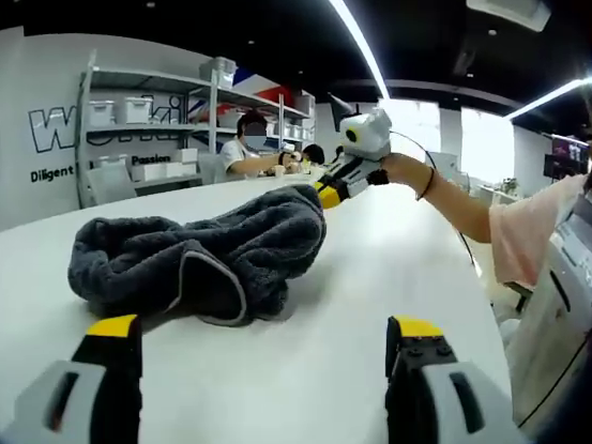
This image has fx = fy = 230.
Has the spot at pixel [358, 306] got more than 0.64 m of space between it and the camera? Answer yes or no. No.
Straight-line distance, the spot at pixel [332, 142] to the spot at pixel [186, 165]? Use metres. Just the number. 3.91
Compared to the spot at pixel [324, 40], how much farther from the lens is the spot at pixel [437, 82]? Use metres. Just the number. 0.83
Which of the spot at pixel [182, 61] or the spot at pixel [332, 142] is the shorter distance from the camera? spot at pixel [182, 61]
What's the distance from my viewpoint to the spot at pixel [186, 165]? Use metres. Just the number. 2.23
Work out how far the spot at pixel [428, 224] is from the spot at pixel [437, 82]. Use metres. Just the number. 4.98
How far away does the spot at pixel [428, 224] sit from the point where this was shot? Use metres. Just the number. 0.63
